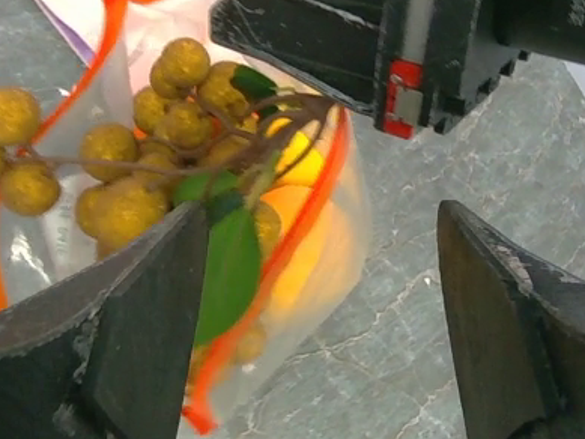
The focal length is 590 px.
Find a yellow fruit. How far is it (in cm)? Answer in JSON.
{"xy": [27, 185], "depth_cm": 20.6}
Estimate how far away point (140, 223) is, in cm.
19.8
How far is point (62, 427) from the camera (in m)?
0.07
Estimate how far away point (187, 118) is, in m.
0.21
